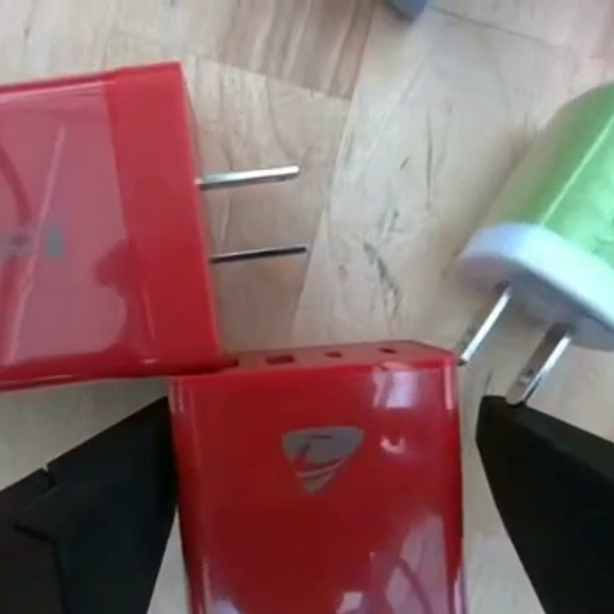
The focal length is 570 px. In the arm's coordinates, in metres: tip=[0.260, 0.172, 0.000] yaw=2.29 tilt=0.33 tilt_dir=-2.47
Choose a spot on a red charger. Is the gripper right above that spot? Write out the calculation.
Red charger: pixel (315, 487)
Spot straight below the gripper: (329, 417)
Gap right in the image ~ -0.005 m
Gap up in the image ~ -0.006 m
Image right, in the arm's axes = (cos(yaw), sin(yaw)) = (cos(2.29), sin(2.29)) = (-0.659, 0.752)
Image up, in the arm's axes = (-sin(yaw), cos(yaw)) = (-0.752, -0.659)
Move = gap right * image right + gap up * image up = -0.005 * (-0.659, 0.752) + (-0.006) * (-0.752, -0.659) = (0.008, 0.000) m
Target = tip + move = (0.260, 0.172) + (0.008, 0.000) = (0.268, 0.172) m
Distance to move = sqrt(0.008**2 + 0.000**2) = 0.008 m
Lined up (within 0.02 m)? 0.008 < 0.02, so yes
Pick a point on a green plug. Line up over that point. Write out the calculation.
Green plug: pixel (609, 195)
Spot straight below the gripper: (329, 417)
Gap right in the image ~ 0.041 m
Gap up in the image ~ 0.039 m
Image right, in the arm's axes = (cos(yaw), sin(yaw)) = (cos(2.29), sin(2.29)) = (-0.659, 0.752)
Image up, in the arm's axes = (-sin(yaw), cos(yaw)) = (-0.752, -0.659)
Move = gap right * image right + gap up * image up = 0.041 * (-0.659, 0.752) + 0.039 * (-0.752, -0.659) = (-0.056, 0.005) m
Target = tip + move = (0.260, 0.172) + (-0.056, 0.005) = (0.204, 0.177) m
Distance to move = sqrt((-0.056)**2 + 0.005**2) = 0.056 m
Lined up before moving (within 0.02 m)? 0.056 >= 0.02, so no
